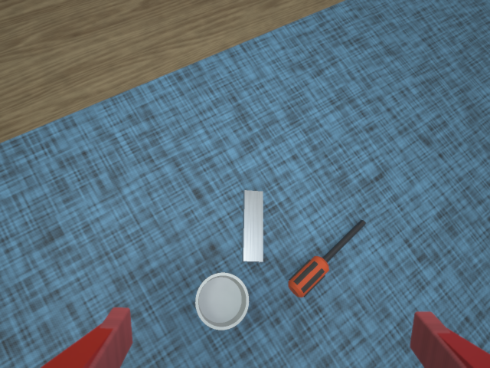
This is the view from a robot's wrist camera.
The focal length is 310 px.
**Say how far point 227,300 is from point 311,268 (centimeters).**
9.6

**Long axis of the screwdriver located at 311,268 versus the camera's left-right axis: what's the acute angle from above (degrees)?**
41

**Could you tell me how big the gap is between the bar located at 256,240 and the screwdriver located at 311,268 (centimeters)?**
3.4

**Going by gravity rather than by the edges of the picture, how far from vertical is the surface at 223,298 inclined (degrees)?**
90

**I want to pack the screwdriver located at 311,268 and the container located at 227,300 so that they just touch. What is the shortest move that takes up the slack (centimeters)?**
4.8

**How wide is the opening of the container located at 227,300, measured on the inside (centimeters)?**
4.8

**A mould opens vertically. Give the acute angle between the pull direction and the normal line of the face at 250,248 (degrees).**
0

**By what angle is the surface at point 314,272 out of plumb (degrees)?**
83

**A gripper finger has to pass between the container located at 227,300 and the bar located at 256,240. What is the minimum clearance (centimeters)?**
2.0

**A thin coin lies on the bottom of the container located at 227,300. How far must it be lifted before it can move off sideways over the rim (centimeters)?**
2.3

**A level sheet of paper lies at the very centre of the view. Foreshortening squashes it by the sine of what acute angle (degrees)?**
70

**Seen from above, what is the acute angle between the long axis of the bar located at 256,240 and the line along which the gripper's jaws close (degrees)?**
90

